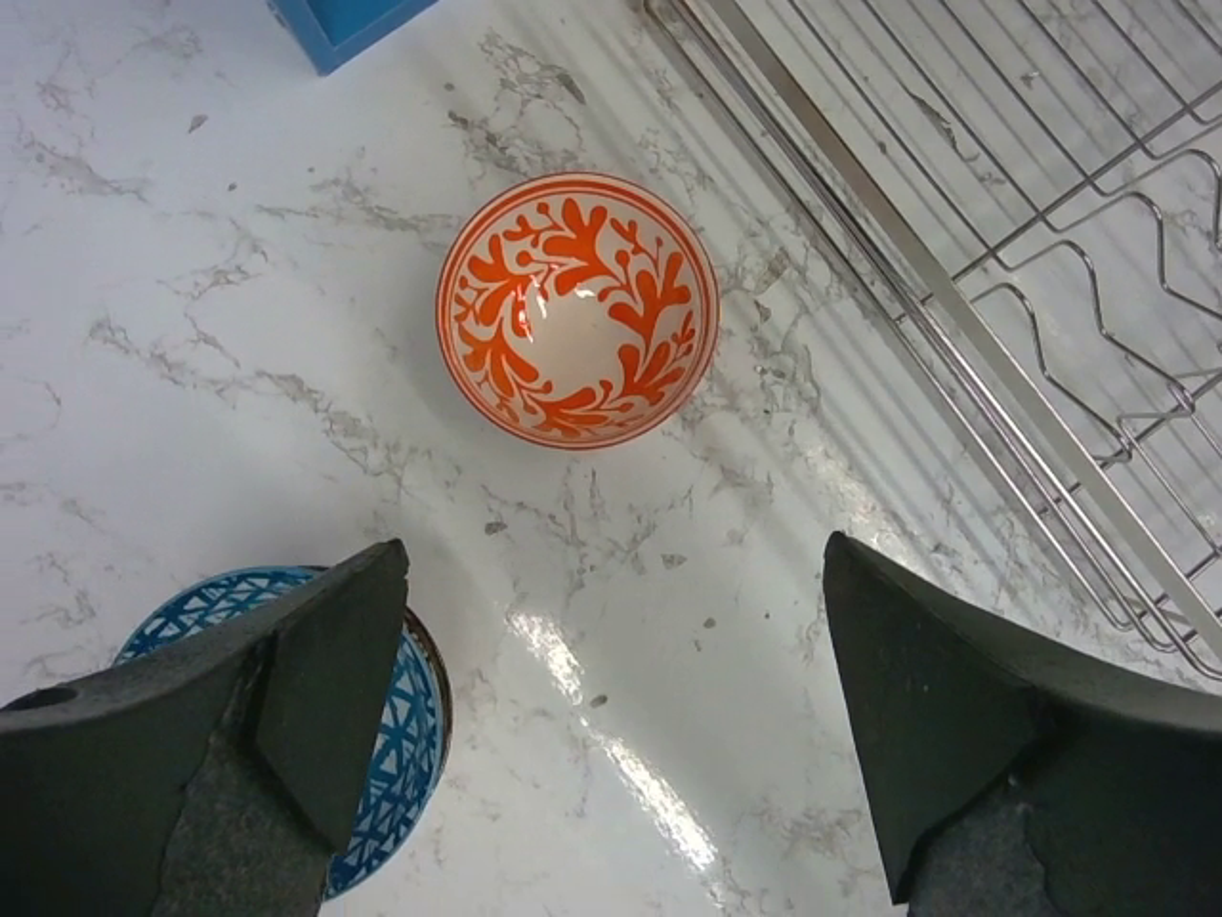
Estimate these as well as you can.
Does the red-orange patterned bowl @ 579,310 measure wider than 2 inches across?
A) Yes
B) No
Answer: A) Yes
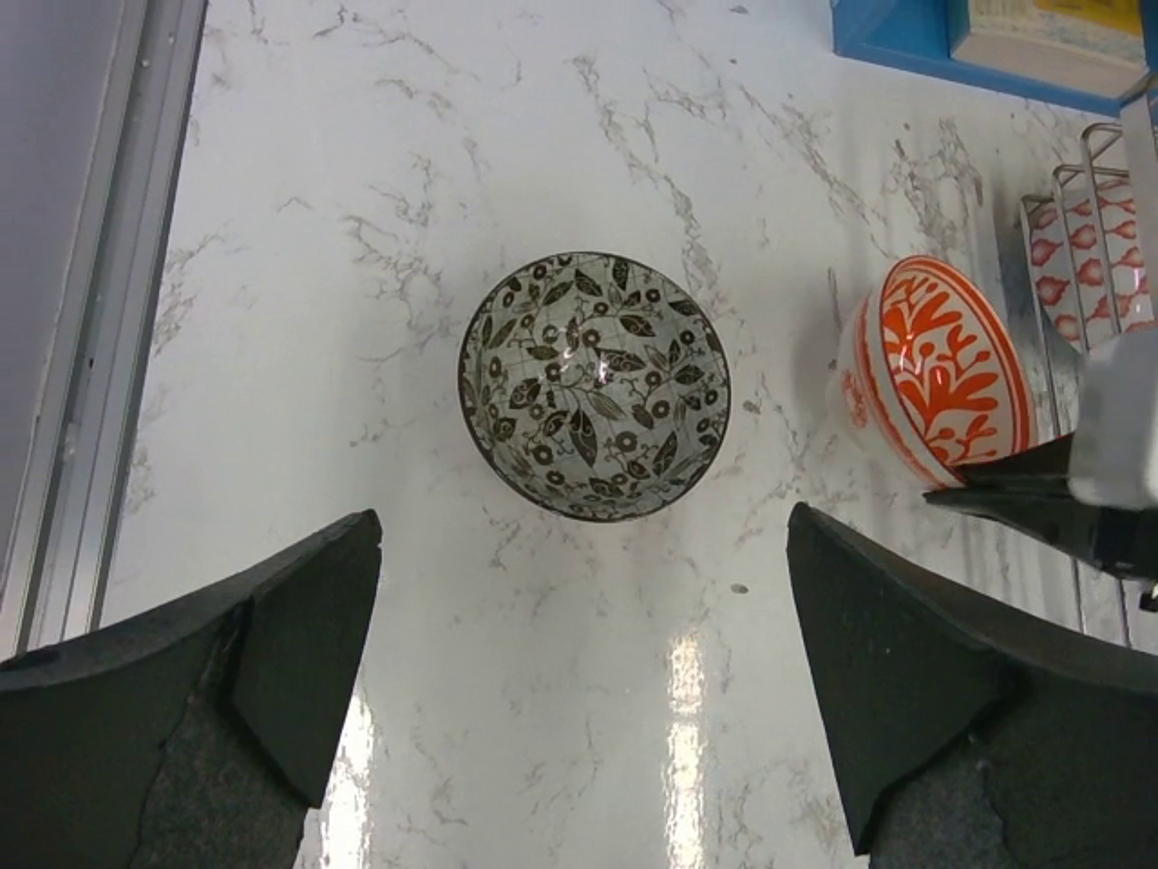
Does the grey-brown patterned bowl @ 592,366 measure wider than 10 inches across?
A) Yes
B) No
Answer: B) No
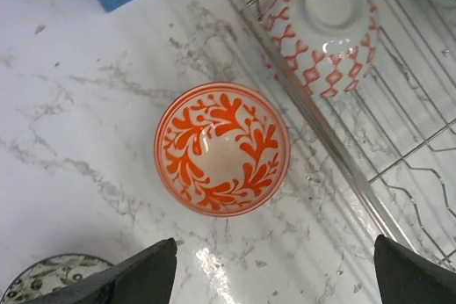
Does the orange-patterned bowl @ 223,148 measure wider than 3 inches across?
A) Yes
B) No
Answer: A) Yes
